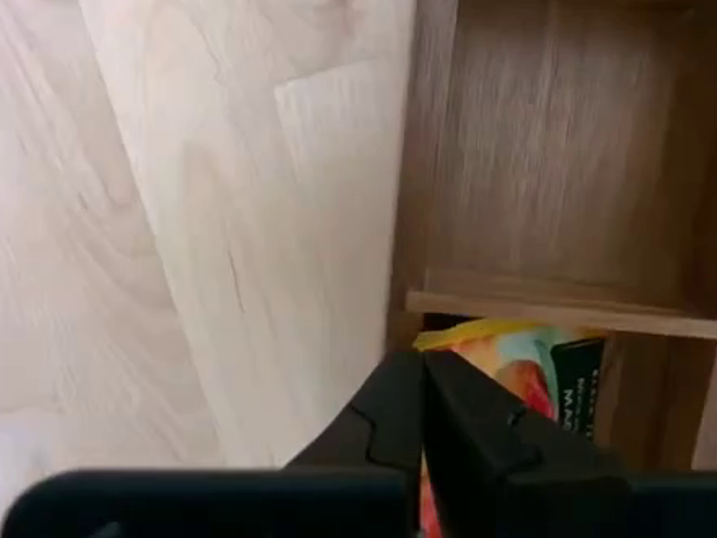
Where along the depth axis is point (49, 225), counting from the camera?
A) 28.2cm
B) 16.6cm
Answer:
B) 16.6cm
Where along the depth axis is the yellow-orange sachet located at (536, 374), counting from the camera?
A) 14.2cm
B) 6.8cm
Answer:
A) 14.2cm
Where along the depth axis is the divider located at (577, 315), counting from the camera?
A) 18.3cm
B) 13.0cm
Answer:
B) 13.0cm
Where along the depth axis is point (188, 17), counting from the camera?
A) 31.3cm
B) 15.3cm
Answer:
B) 15.3cm
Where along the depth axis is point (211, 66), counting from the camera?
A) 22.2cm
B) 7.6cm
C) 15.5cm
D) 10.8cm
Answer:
C) 15.5cm
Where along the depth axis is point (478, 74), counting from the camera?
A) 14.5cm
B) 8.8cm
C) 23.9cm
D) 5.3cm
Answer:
A) 14.5cm
